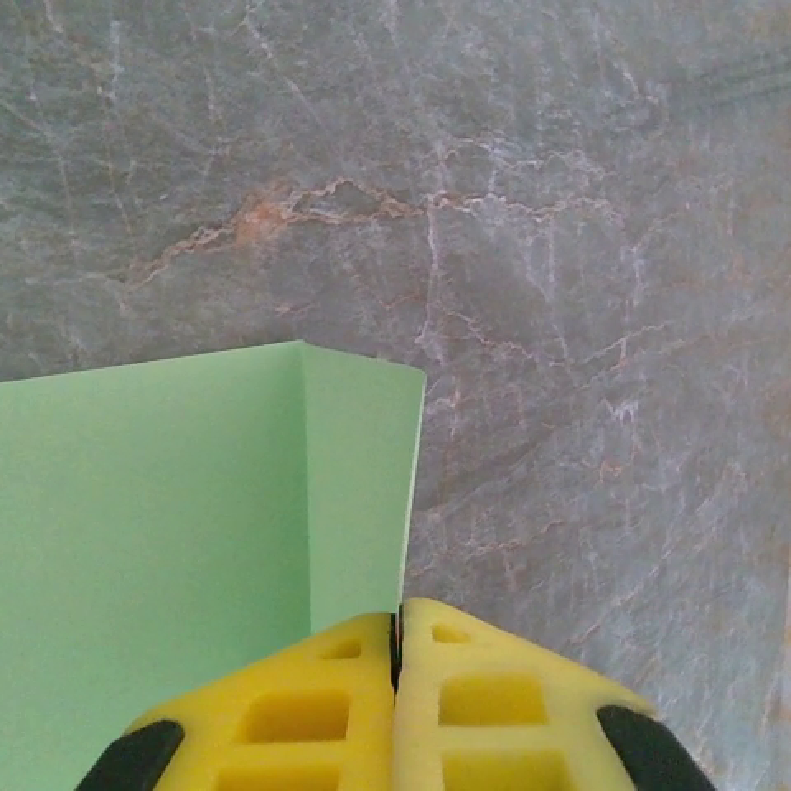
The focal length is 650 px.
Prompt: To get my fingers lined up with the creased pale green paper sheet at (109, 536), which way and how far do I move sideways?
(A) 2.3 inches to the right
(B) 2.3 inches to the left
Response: (B) 2.3 inches to the left

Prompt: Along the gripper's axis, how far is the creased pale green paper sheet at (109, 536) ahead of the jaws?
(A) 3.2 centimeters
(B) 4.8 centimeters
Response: (A) 3.2 centimeters

